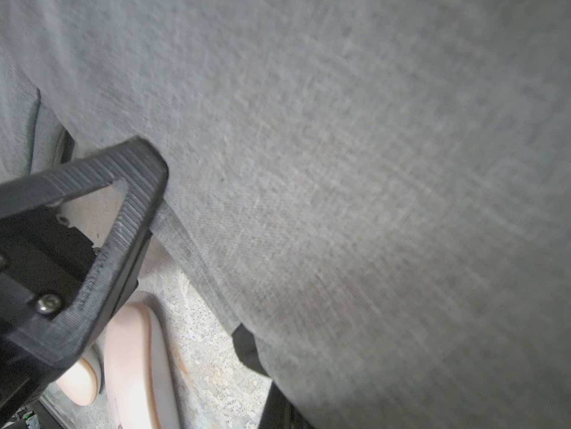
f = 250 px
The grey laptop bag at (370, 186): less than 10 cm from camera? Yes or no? Yes
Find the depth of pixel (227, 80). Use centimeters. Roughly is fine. 7 cm
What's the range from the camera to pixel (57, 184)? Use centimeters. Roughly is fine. 9 cm
